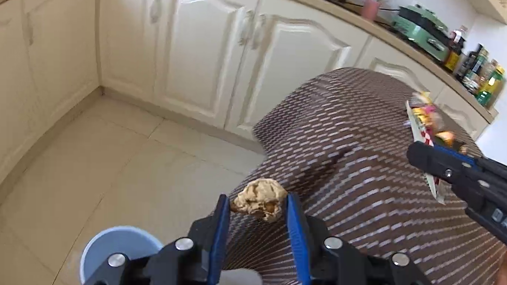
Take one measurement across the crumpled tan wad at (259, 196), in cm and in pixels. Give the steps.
True size ≈ 2.3 cm
Edges: (254, 216), (265, 178)
Apparent size = √((265 - 254)² + (216 - 178)²) = 40 px
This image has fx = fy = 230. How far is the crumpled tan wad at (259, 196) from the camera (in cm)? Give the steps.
Depth = focal length · true size / apparent size = 230 · 2.3 / 40 = 13.2 cm
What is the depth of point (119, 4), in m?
0.753
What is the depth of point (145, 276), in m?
0.063
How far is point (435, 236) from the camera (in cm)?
14.5
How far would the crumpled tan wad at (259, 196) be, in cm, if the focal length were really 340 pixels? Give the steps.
Depth = focal length · true size / apparent size = 340 · 2.3 / 40 = 19.5 cm
